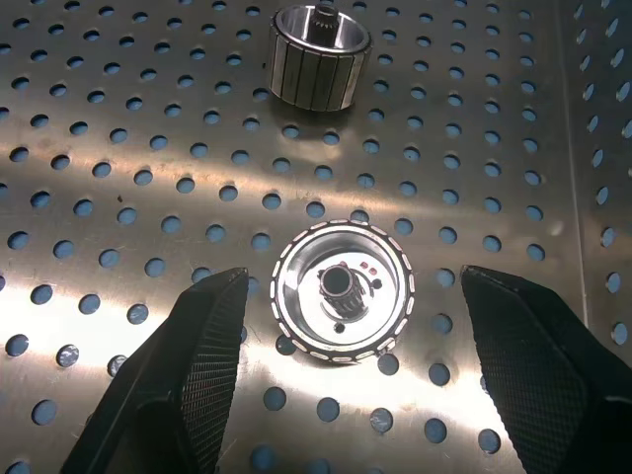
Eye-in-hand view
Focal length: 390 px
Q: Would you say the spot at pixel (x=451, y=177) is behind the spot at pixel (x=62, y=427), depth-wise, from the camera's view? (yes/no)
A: yes
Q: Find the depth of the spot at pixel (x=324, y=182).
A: 178 millimetres
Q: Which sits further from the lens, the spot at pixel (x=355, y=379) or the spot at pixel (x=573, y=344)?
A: the spot at pixel (x=355, y=379)
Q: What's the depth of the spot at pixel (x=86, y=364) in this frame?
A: 138 millimetres
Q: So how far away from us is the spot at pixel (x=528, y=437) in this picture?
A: 72 millimetres
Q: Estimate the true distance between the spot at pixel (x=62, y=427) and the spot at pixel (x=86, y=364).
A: 20 millimetres
